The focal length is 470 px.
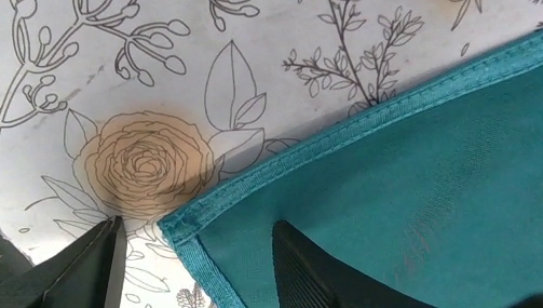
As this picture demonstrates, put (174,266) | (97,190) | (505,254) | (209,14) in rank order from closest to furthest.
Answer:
1. (209,14)
2. (97,190)
3. (174,266)
4. (505,254)

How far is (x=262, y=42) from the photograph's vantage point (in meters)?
0.118

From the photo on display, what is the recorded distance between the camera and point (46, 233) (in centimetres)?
14.0

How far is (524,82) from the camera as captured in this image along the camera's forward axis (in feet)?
0.456

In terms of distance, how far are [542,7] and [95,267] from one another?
128 millimetres

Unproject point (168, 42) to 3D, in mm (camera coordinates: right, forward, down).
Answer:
(-26, 113, -27)

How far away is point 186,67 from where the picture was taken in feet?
0.386

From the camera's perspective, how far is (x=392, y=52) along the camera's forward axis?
0.127 m

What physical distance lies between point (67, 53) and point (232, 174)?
5.8 cm

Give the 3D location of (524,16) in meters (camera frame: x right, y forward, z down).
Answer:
(0.063, 0.128, -0.034)

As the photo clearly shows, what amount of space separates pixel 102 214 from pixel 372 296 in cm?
9.0

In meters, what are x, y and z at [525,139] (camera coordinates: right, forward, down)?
(0.075, 0.151, -0.004)

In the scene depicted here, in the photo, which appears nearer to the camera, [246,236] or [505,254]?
[246,236]

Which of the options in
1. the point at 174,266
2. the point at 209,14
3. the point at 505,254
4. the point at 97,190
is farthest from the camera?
the point at 505,254

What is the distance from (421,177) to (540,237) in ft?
0.189

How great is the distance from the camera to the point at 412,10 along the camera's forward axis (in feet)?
0.397

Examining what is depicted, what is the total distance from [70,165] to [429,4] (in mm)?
104

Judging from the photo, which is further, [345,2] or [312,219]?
[312,219]

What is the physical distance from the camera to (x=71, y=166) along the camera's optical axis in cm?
12.8

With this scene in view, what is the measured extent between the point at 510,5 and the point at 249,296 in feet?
0.391

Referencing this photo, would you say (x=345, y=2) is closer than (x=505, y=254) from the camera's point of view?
Yes

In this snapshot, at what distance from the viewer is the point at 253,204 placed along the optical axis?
0.146 m

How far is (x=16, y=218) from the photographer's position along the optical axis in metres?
0.134
